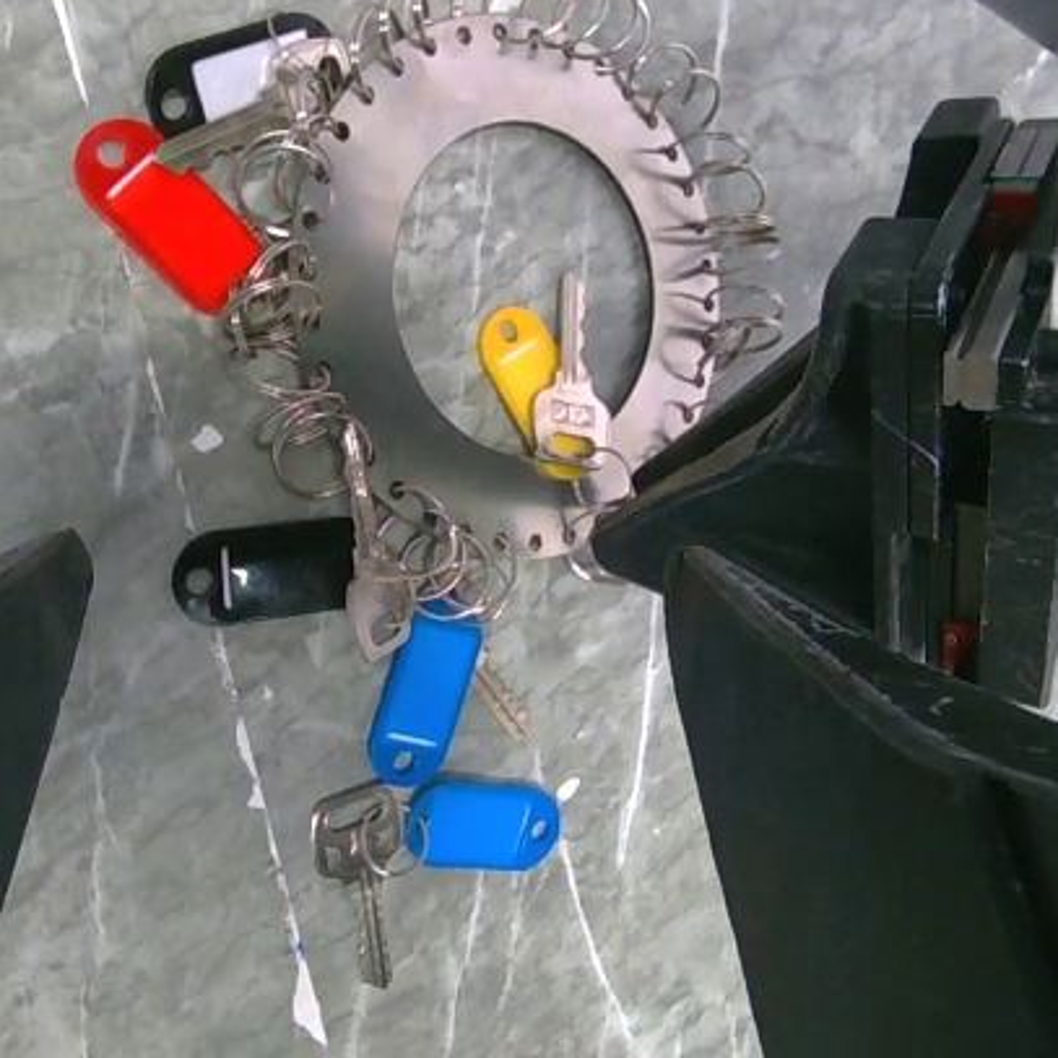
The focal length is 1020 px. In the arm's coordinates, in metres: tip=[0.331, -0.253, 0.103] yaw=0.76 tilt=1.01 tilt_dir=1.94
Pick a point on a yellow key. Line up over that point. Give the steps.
Yellow key: at (513, 344)
Going straight down, the gripper lands at: (178, 526)
Offset right in the image ~ 0.087 m
Offset up in the image ~ 0.045 m
Image right, in the arm's axes = (cos(yaw), sin(yaw)) = (cos(0.76), sin(0.76)) = (0.725, 0.689)
Image up, in the arm's axes = (-sin(yaw), cos(yaw)) = (-0.689, 0.725)
Move = offset right * image right + offset up * image up = 0.087 * (0.725, 0.689) + 0.045 * (-0.689, 0.725) = (0.032, 0.093) m
Target = tip + move = (0.331, -0.253) + (0.032, 0.093) = (0.363, -0.160) m
Length of the move = sqrt(0.032**2 + 0.093**2) = 0.098 m
Lined up before the move (within 0.02 m)? 0.098 >= 0.02, so no
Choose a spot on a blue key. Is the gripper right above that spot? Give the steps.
Blue key: at (474, 825)
Going straight down, the gripper lands at: (178, 526)
Offset right in the image ~ 0.078 m
Offset up in the image ~ -0.079 m
Image right, in the arm's axes = (cos(yaw), sin(yaw)) = (cos(0.76), sin(0.76)) = (0.725, 0.689)
Image up, in the arm's axes = (-sin(yaw), cos(yaw)) = (-0.689, 0.725)
Move = offset right * image right + offset up * image up = 0.078 * (0.725, 0.689) + (-0.079) * (-0.689, 0.725) = (0.111, -0.004) m
Target = tip + move = (0.331, -0.253) + (0.111, -0.004) = (0.442, -0.257) m
Length of the move = sqrt(0.111**2 + (-0.004)**2) = 0.111 m
Lined up (within 0.02 m)? 0.111 >= 0.02, so no
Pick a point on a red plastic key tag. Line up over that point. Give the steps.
Red plastic key tag: at (162, 211)
Going straight down, the gripper lands at: (178, 526)
Offset right in the image ~ -0.007 m
Offset up in the image ~ 0.067 m
Image right, in the arm's axes = (cos(yaw), sin(yaw)) = (cos(0.76), sin(0.76)) = (0.725, 0.689)
Image up, in the arm's axes = (-sin(yaw), cos(yaw)) = (-0.689, 0.725)
Move = offset right * image right + offset up * image up = -0.007 * (0.725, 0.689) + 0.067 * (-0.689, 0.725) = (-0.051, 0.044) m
Target = tip + move = (0.331, -0.253) + (-0.051, 0.044) = (0.280, -0.209) m
Length of the move = sqrt((-0.051)**2 + 0.044**2) = 0.067 m
Lined up before the move (within 0.02 m)? 0.067 >= 0.02, so no
